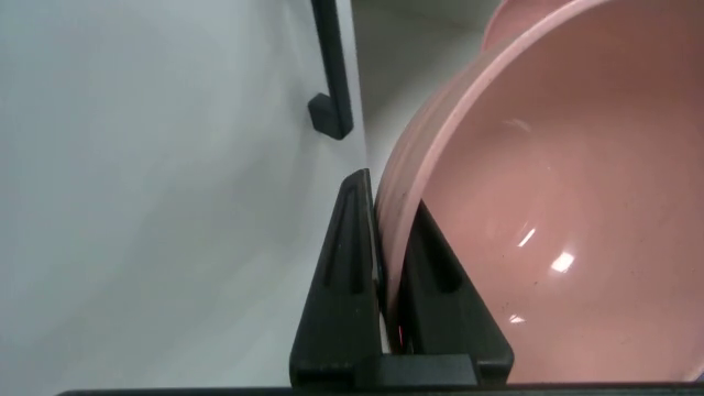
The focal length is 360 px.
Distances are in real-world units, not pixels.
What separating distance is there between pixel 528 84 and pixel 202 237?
0.160m

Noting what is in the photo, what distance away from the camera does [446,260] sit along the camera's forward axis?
8.2 centimetres

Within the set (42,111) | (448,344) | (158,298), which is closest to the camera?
(448,344)

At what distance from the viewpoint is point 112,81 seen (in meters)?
0.114

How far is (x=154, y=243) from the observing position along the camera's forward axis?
161 mm

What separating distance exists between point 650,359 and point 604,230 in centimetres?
5.2

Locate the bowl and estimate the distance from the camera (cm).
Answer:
(550,199), 15.2 cm

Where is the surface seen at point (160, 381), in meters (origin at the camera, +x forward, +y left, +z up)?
(0.220, 0.116, -0.108)

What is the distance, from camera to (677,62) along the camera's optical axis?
0.368 ft

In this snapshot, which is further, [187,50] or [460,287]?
[187,50]

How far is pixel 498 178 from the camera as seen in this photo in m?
0.145

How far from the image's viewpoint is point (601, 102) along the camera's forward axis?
5.12 inches

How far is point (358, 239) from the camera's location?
88 mm

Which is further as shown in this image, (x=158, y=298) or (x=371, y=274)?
(x=158, y=298)

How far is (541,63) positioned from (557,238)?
0.077 m

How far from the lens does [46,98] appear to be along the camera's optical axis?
10.2 centimetres

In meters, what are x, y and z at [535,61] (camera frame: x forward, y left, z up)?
(0.113, -0.058, 0.045)

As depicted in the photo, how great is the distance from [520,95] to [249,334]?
0.255 m
